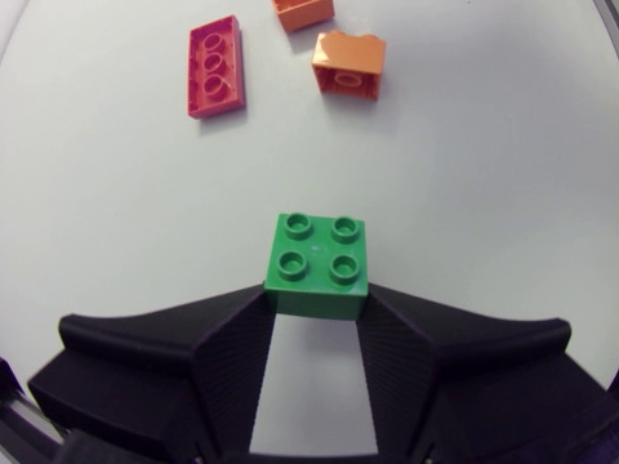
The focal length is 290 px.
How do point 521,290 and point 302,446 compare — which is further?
point 302,446

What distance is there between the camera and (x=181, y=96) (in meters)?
0.157

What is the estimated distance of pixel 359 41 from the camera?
0.109m

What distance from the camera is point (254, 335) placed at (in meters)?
0.082

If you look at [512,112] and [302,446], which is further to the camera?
[302,446]

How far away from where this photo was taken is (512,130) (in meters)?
0.126

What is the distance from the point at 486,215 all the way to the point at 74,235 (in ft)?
0.927

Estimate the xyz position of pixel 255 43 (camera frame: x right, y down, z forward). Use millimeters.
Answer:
(-33, -113, 148)

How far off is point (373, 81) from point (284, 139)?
5.5 cm

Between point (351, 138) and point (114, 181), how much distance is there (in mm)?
159

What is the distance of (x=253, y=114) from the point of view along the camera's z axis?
0.149m

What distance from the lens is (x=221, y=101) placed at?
14.6 cm

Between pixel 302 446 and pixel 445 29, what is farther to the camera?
pixel 302 446

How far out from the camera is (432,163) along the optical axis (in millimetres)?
136

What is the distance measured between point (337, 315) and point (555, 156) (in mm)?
153

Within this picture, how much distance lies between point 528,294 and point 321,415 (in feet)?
0.453

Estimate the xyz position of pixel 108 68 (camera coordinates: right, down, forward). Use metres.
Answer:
(-0.165, -0.128, 0.169)

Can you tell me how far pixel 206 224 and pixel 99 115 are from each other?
13.5 centimetres

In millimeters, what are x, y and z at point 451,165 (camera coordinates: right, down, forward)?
(73, -33, 134)

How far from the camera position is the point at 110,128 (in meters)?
0.168

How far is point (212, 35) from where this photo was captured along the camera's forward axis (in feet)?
0.459
